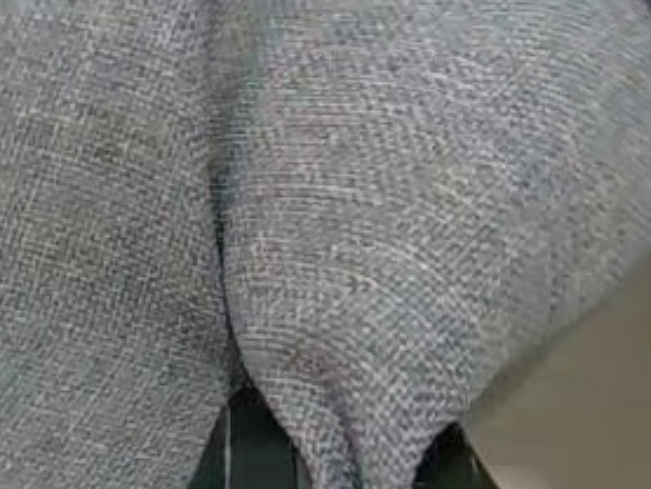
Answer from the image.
<question>Which sits closer to the camera, pixel (269, 485) or pixel (311, 95), in this frame?</question>
<answer>Pixel (269, 485)</answer>
<question>How far does the camera sit from pixel (365, 111)?</question>
<answer>0.099 m</answer>
<question>How far from pixel (304, 372) is the pillow at (365, 419)?</question>
<answer>0.008 m</answer>
<question>Tell me the distance from the viewpoint to the pillow at (365, 419).</question>
<answer>0.081 m</answer>
